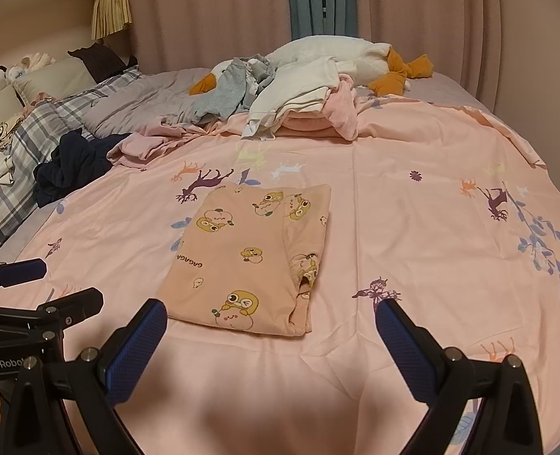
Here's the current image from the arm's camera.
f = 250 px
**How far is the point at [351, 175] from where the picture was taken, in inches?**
Measured from the camera, the point at [351, 175] is 17.5 inches away.

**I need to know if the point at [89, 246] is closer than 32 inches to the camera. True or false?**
true

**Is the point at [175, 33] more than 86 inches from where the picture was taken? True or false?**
false

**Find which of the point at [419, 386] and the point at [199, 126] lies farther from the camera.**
Between the point at [419, 386] and the point at [199, 126], the object deeper in the scene is the point at [199, 126].

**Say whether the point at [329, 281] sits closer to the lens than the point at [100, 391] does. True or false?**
false

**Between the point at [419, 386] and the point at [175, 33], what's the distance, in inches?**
The vector from the point at [419, 386] to the point at [175, 33] has a length of 67.1 inches.

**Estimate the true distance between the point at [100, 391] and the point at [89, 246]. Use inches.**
The real-world distance between the point at [100, 391] and the point at [89, 246] is approximately 16.7 inches.

